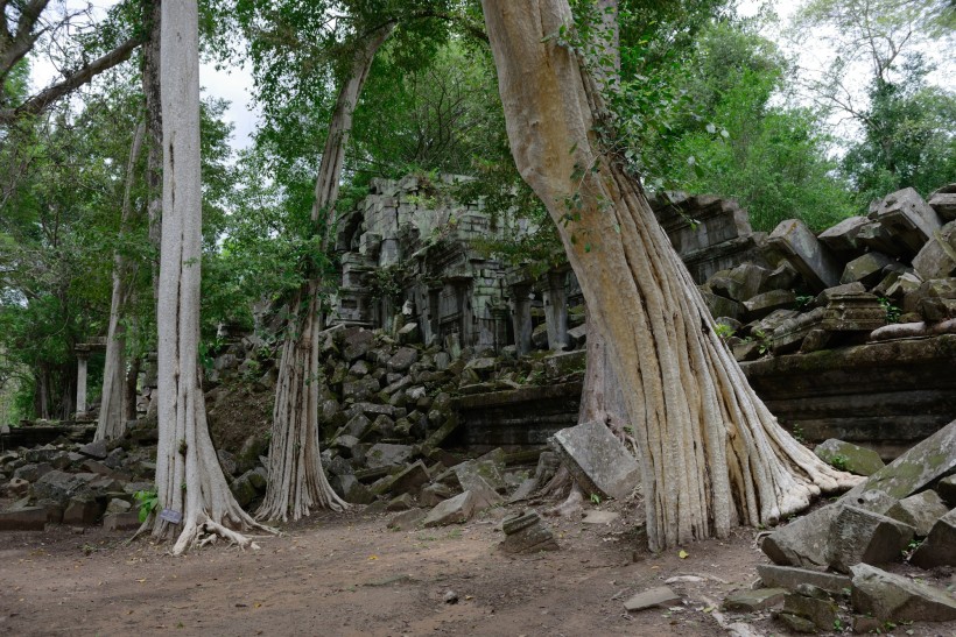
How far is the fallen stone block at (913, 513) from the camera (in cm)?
306.2
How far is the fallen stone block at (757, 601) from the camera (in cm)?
279.1
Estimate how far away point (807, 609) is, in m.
2.55
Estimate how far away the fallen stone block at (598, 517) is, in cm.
503.3
